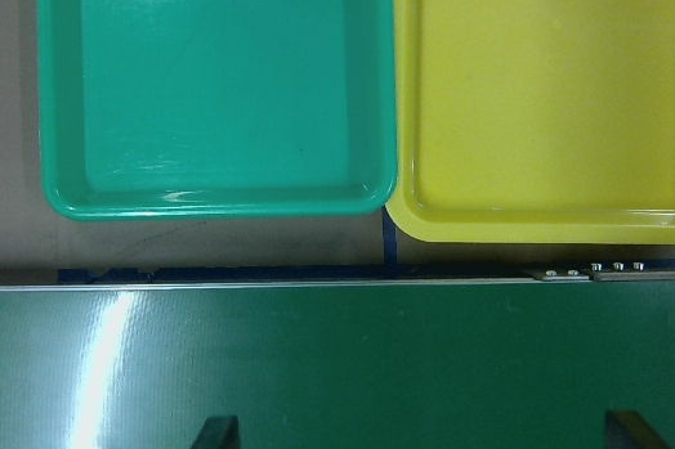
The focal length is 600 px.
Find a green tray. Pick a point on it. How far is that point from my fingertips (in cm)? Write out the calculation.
Where the fingertips would meet: pixel (417, 426), depth ~ 16.0 cm
Green tray: pixel (218, 34), depth ~ 44.0 cm
Ahead = object depth - fingertip depth = 44.0 - 16.0 = 28.0 cm
Right of the fingertips ~ -12.6 cm
Down from the fingertips ~ -18.8 cm
Straight-line distance = sqrt(ahead**2 + right**2 + down**2) = sqrt(28.0**2 + (-12.6)**2 + (-18.8)**2) = 36.0 cm
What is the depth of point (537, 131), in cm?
45.3
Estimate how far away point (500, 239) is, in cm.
42.7
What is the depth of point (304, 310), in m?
0.38
